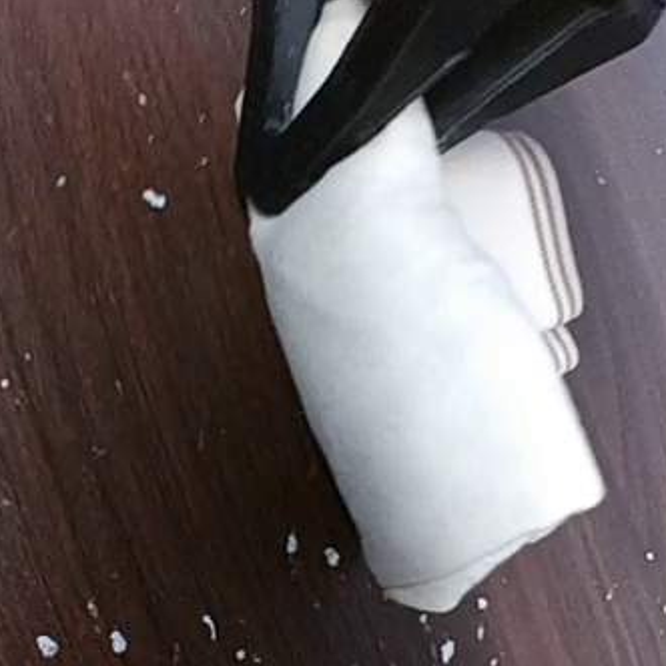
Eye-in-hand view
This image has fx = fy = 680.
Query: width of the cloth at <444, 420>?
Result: Roughly 0.043 m.
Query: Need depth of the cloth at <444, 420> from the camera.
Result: The cloth at <444, 420> sits about 0.110 m away.
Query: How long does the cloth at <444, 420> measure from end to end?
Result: Around 0.073 m, longest side.
